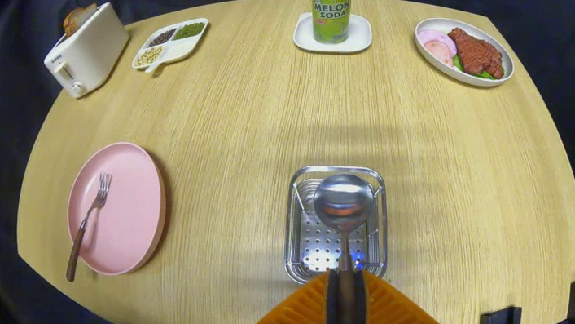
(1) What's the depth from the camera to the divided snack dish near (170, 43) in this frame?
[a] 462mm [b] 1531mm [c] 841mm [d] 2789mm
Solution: a
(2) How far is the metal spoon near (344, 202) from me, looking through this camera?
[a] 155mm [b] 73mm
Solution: a
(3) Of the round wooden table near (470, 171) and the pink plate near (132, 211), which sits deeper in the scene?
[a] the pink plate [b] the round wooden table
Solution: a
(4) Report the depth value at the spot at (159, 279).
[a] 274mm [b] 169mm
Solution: a
